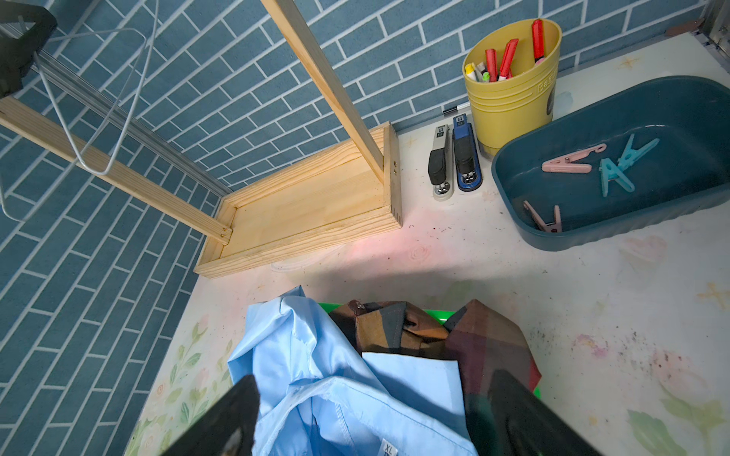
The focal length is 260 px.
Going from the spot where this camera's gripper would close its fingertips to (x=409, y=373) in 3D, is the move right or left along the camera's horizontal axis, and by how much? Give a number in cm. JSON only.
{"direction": "right", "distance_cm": 3.8}

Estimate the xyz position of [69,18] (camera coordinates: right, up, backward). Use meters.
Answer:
(-0.597, 0.405, -0.514)

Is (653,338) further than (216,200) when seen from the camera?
No

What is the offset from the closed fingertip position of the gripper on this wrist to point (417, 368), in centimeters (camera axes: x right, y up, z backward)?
(4.5, -6.5, -14.6)

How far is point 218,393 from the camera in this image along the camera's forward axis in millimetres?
517

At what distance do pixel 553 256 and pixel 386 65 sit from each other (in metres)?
0.45

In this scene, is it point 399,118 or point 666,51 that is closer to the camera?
point 666,51

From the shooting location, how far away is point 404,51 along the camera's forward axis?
50.5 centimetres

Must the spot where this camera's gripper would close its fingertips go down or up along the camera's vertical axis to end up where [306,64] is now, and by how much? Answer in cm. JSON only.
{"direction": "up", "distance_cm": 26.8}

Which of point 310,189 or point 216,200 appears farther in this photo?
point 216,200

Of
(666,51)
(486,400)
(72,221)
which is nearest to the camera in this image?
(486,400)

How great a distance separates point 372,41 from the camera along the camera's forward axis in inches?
19.57

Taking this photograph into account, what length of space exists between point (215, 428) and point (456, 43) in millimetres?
608

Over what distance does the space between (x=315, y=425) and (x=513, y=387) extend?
283 mm

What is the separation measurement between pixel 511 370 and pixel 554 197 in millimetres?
275

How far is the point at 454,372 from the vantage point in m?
0.23

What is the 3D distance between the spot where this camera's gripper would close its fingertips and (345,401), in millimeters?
189

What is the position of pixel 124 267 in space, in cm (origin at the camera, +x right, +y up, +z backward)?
(-63.4, -7.5, -66.5)

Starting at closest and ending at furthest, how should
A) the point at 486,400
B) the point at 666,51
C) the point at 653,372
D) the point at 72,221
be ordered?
the point at 486,400 < the point at 653,372 < the point at 666,51 < the point at 72,221

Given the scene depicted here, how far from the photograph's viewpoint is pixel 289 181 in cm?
70.9

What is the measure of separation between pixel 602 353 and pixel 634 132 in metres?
0.30

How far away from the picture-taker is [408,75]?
543mm

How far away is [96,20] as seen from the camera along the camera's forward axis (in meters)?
0.51

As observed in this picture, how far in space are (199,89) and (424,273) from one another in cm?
65.7

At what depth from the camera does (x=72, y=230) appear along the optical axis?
0.59m

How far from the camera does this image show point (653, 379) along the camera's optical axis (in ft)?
0.84

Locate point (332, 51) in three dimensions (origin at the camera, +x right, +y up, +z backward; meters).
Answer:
(-0.072, 0.348, -0.518)
